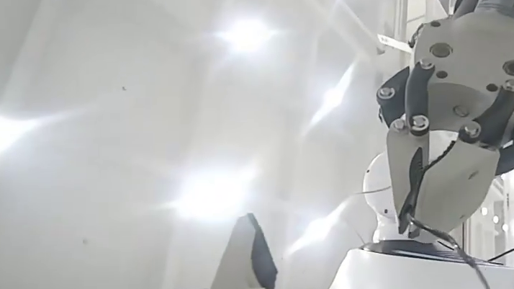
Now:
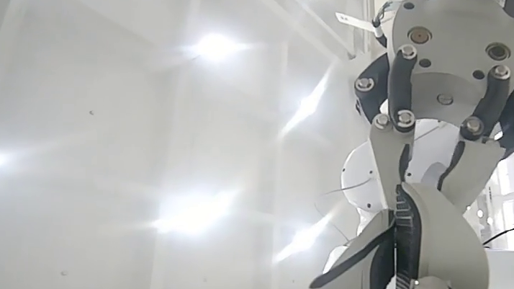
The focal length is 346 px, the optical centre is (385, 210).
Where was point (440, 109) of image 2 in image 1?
moved
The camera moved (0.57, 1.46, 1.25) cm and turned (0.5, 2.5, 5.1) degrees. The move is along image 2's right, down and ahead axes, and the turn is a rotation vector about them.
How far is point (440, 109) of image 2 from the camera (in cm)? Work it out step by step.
Same point in image 1: it moved, so can't triangulate
Depth by eye ≈ 17.9 cm
